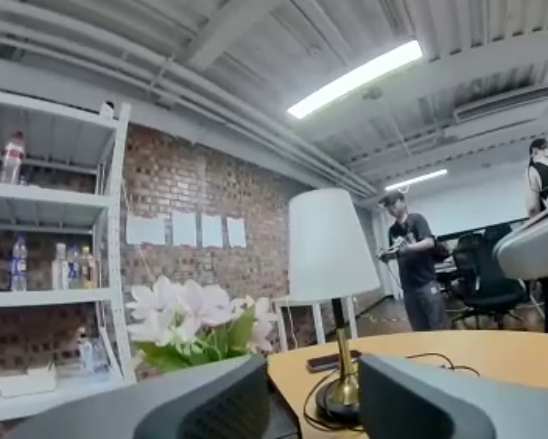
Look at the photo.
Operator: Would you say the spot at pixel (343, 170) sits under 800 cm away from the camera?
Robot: yes
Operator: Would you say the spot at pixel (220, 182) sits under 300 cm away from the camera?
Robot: yes
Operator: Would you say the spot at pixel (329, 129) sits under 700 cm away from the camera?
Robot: yes
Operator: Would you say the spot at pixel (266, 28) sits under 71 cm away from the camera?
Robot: no
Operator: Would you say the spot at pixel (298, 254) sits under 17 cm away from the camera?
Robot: no
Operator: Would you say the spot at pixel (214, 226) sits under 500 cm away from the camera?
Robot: yes
